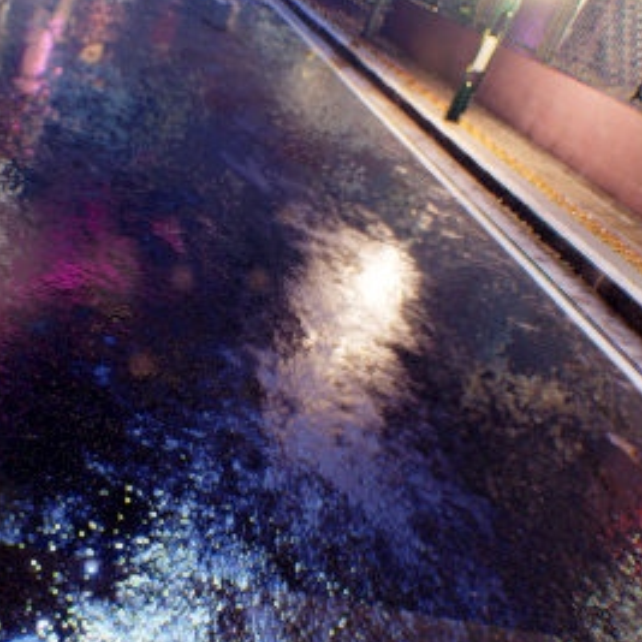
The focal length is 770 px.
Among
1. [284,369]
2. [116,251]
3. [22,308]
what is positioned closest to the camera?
[22,308]

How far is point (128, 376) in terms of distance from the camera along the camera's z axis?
2.99 meters

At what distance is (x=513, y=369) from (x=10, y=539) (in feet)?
10.5

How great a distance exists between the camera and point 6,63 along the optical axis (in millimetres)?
5861

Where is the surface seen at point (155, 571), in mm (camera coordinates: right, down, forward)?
(-494, 723, 2244)

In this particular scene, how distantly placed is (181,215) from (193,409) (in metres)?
1.95

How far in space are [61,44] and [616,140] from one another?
6.69 metres

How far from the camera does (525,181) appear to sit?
8825 millimetres

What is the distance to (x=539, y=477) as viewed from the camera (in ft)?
12.1

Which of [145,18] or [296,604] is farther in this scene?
[145,18]

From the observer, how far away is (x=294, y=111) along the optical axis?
27.7 feet

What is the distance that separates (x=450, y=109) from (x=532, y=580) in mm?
8356

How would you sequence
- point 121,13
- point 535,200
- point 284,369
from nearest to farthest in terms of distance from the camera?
point 284,369 < point 535,200 < point 121,13

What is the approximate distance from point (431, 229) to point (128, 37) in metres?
4.52

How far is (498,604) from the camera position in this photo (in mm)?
2794

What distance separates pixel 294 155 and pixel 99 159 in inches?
93.3

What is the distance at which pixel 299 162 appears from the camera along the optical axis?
672 centimetres

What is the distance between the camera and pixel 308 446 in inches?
123

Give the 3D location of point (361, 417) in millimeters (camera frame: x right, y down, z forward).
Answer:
(160, 413, 3472)

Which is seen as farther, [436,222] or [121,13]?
[121,13]

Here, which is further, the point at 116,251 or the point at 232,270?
the point at 232,270

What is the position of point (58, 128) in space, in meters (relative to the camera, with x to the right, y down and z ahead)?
(-1.82, -1.34, 5.07)

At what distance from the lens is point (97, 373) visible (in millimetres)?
2918
